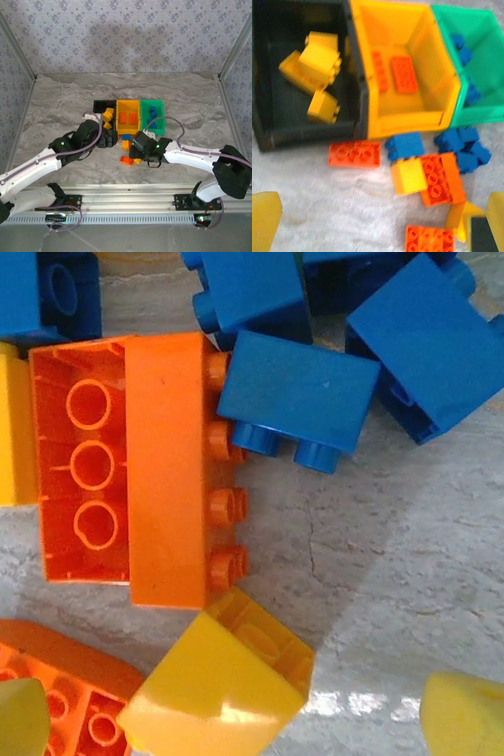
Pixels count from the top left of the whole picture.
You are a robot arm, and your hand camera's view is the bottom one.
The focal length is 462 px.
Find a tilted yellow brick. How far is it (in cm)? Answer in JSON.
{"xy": [217, 713], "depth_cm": 10.8}
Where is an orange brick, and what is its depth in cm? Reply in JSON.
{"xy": [72, 714], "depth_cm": 13.1}
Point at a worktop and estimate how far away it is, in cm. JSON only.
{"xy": [440, 595], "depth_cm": 12.4}
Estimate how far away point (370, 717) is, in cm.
13.1
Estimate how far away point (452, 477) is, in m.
0.121
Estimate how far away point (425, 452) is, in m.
0.122
